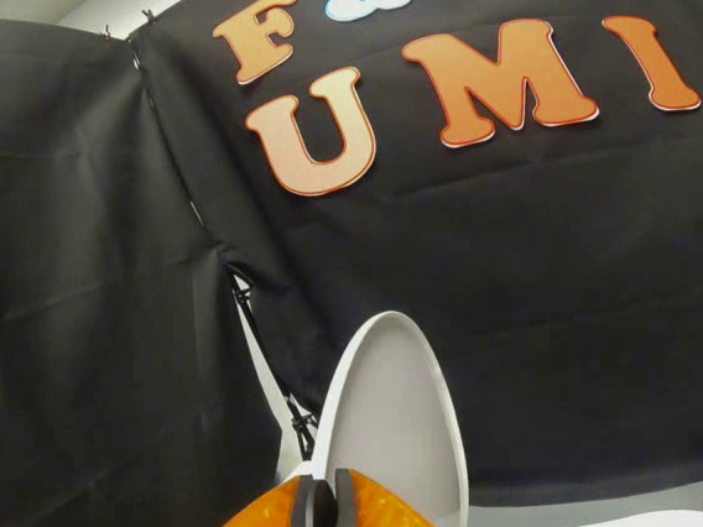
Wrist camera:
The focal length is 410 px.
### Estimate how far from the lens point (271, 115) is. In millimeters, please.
1018 mm

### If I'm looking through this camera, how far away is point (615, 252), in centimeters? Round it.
80 cm

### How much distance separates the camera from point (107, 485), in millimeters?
567 mm

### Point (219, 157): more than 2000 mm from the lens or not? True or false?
false

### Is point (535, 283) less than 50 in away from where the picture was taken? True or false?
true

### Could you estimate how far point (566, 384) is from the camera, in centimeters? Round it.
91 cm

